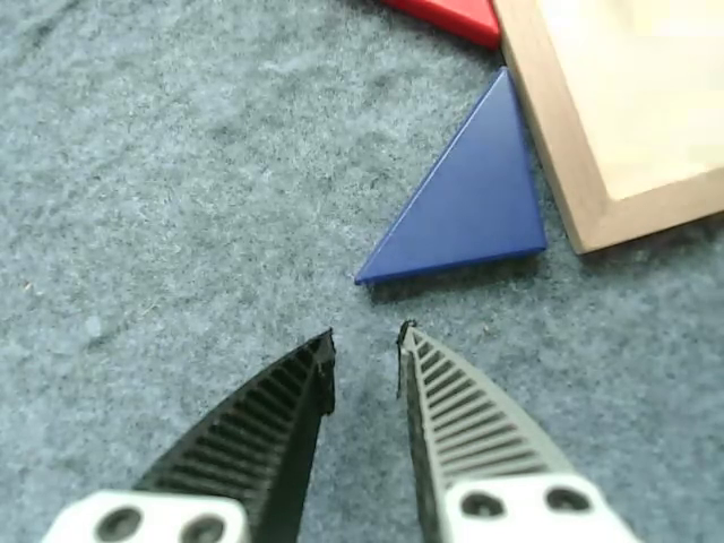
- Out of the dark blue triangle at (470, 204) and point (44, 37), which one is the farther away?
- My answer is point (44, 37).
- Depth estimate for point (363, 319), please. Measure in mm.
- 137 mm, roughly.
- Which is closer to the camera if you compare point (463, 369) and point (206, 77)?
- Point (463, 369), it seems.
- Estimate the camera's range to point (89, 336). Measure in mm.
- It's roughly 148 mm from the lens.
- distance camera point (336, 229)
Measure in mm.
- The depth is 140 mm.
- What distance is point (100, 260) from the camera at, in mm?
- Its depth is about 149 mm.
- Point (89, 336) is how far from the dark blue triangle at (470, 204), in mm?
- I'd say 113 mm.
